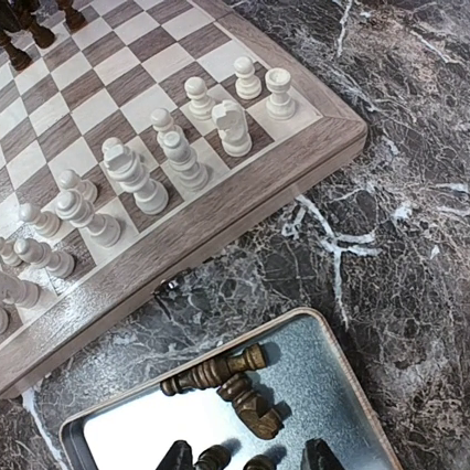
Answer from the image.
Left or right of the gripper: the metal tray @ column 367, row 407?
right
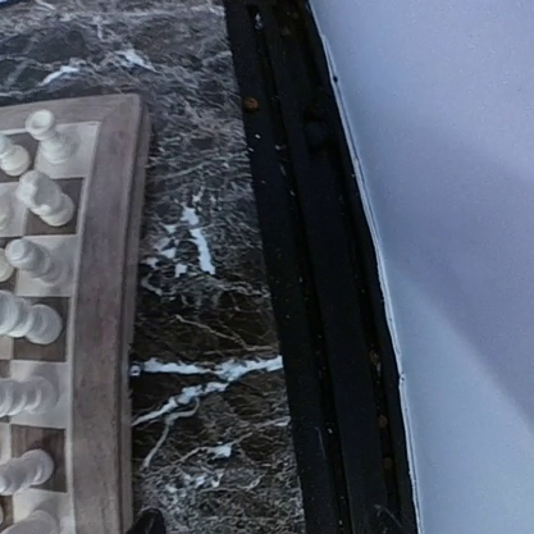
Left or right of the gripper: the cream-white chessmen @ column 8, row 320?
left
